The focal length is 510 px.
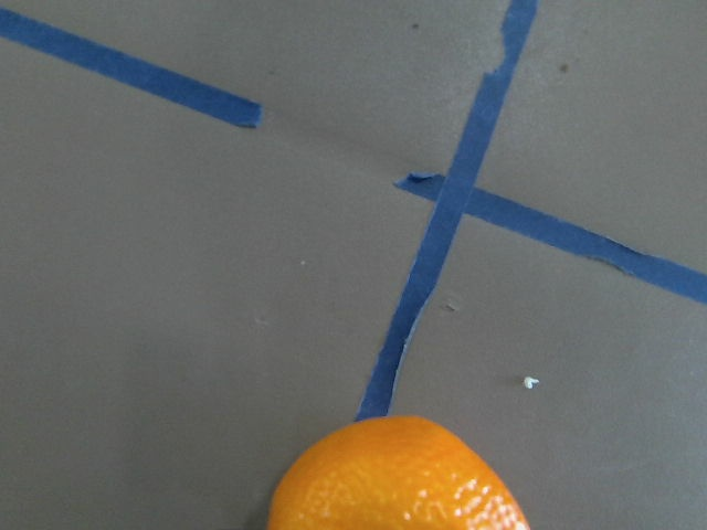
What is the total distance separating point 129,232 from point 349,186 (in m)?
0.075

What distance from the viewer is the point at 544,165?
0.177 metres

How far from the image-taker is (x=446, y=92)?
178mm

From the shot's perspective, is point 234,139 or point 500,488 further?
point 234,139

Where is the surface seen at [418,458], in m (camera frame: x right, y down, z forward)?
(0.015, 0.047, 0.124)

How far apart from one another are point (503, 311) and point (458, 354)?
0.069 feet

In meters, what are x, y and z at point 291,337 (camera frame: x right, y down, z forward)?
(-0.021, 0.024, 0.168)

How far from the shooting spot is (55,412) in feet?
0.535

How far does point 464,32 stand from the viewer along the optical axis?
18.1 cm

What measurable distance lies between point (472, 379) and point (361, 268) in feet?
0.170

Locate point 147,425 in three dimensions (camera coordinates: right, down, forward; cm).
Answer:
(-6.6, 5.2, 16.4)

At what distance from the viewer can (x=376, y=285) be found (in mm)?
171

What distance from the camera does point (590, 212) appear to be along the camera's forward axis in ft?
0.578

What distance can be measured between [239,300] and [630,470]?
14.1cm

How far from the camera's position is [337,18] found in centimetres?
17.9

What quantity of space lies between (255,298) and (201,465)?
0.056 metres

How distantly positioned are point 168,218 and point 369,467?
0.104 meters

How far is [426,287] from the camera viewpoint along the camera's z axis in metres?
0.172

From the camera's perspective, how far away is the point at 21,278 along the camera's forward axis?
0.166 meters

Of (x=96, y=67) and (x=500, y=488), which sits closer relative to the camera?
(x=500, y=488)

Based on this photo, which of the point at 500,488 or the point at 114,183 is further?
the point at 114,183
